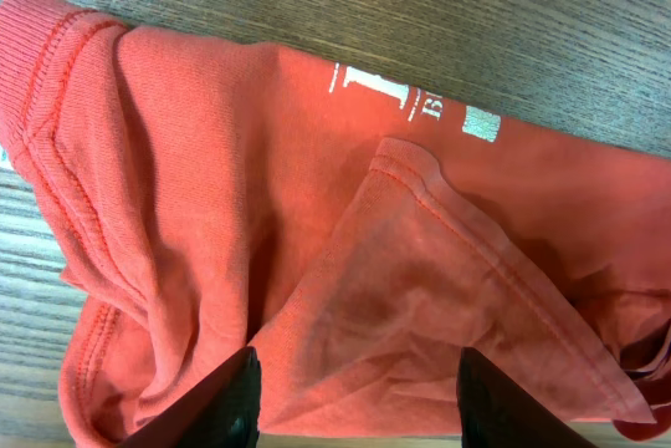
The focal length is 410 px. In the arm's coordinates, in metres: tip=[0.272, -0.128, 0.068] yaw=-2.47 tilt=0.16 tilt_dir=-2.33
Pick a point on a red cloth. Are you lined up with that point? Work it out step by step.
Red cloth: at (302, 210)
Where the gripper would land: (336, 257)
Offset right in the image ≈ -0.011 m
Offset up in the image ≈ 0.012 m
Image right, in the arm's axes = (cos(yaw), sin(yaw)) = (cos(-2.47), sin(-2.47)) = (-0.783, -0.622)
Image up, in the arm's axes = (-sin(yaw), cos(yaw)) = (0.622, -0.783)
Move = offset right · image right + offset up · image up = -0.011 · (-0.783, -0.622) + 0.012 · (0.622, -0.783) = (0.016, -0.003) m
New position = tip + move = (0.272, -0.128) + (0.016, -0.003) = (0.288, -0.131) m
Length of the move = √(0.016² + (-0.003)²) = 0.016 m
Lined up (within 0.02 m)? 0.016 < 0.02, so yes
